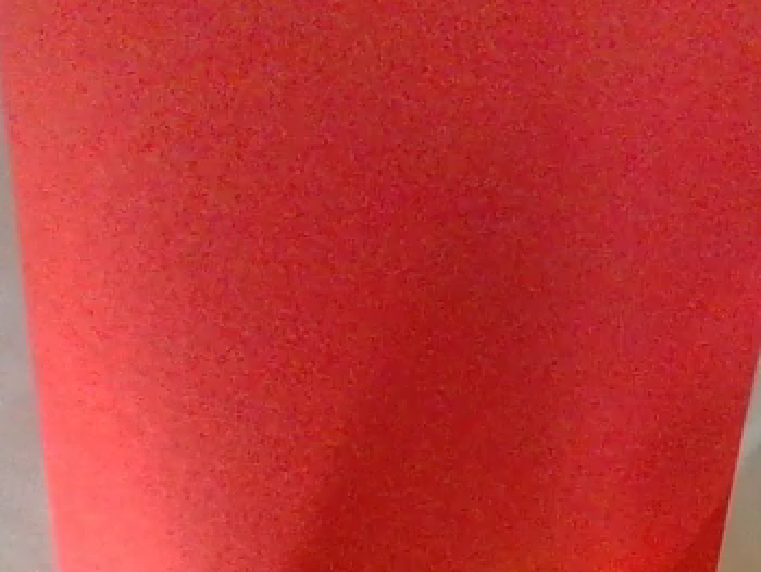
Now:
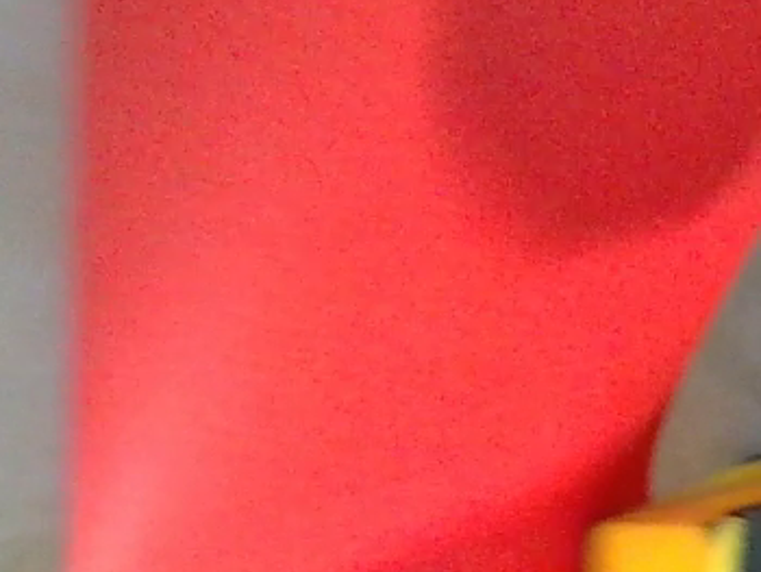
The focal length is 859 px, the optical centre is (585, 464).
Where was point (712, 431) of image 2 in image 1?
out of view
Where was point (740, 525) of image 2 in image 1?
out of view
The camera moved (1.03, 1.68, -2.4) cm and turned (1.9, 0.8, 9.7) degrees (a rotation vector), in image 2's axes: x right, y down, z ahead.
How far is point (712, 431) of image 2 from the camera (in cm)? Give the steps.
Same point in image 1: out of view, so can't triangulate
Depth by eye ≈ 17.0 cm
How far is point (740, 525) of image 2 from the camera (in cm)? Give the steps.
Same point in image 1: out of view, so can't triangulate
Depth by eye ≈ 12.2 cm
